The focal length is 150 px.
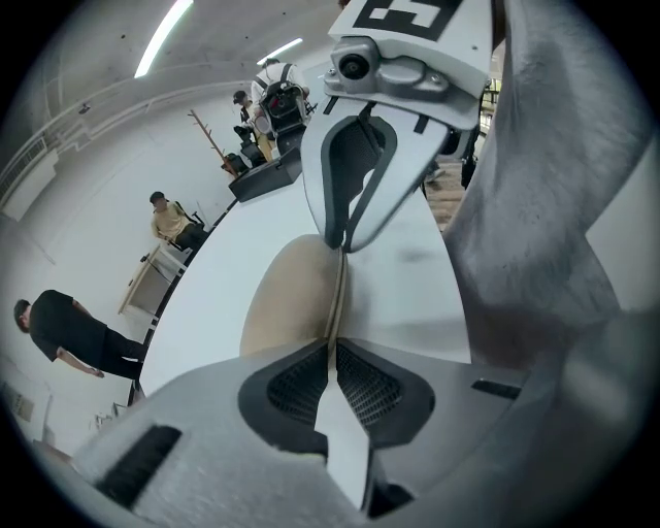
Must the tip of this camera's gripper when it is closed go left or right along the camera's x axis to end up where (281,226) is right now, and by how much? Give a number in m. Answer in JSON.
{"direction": "left", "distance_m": 0.109}

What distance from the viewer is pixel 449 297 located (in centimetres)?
12.5

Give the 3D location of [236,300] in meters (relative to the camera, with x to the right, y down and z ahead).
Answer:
(-0.147, 0.059, 0.215)

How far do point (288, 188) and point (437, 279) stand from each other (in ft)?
1.408

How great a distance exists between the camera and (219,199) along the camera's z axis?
280.6 cm

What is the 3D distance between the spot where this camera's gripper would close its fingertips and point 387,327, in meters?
0.049

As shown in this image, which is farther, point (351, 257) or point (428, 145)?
point (351, 257)

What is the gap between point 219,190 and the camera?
108.38 inches

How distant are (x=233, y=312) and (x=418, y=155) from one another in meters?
0.270

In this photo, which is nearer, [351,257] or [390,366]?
[390,366]

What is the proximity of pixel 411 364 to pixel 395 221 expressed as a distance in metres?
0.184

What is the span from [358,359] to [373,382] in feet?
0.053

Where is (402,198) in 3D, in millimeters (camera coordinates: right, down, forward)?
(41, -37, 81)

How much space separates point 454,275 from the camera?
13.4 cm

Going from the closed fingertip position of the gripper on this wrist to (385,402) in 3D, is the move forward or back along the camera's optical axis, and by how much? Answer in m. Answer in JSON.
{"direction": "back", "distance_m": 0.052}

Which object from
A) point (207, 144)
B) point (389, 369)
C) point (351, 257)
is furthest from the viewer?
point (207, 144)

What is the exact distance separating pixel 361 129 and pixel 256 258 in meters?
0.247

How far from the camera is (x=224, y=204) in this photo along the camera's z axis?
2936mm

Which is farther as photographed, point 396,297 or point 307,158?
point 396,297

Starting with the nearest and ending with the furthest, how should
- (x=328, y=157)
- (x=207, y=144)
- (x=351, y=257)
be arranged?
(x=328, y=157), (x=351, y=257), (x=207, y=144)

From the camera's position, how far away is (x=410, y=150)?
0.072 m

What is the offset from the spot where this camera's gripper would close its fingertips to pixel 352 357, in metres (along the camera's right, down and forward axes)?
(0.005, 0.006, -0.021)

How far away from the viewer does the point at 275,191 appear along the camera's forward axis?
438 millimetres

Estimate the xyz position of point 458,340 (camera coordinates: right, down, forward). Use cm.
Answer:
(10.8, 6.7, 10.3)

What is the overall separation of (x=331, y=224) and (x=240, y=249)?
0.895ft

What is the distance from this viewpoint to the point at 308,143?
0.100 metres

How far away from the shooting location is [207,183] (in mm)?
2495
